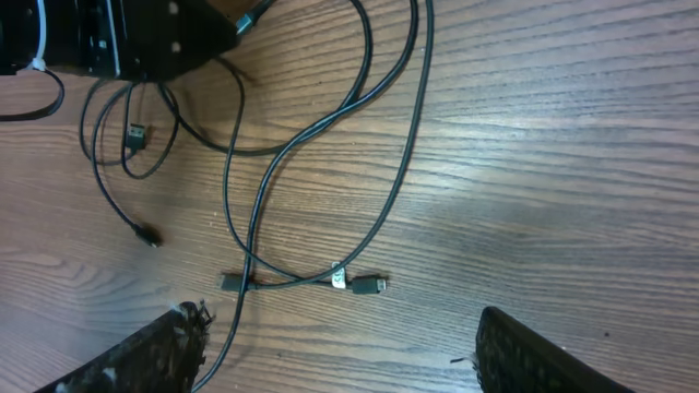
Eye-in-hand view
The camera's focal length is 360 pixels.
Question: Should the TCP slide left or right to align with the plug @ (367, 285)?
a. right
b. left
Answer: a.

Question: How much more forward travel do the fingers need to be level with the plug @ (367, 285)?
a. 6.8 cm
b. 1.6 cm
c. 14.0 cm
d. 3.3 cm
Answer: c.

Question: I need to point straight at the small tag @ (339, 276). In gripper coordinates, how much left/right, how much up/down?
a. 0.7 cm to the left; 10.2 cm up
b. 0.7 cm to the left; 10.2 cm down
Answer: b.

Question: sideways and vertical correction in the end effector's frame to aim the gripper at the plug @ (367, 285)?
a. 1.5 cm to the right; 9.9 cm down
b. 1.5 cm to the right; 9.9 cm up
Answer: a.

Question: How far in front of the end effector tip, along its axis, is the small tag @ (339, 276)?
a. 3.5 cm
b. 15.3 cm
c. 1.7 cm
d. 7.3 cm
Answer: b.

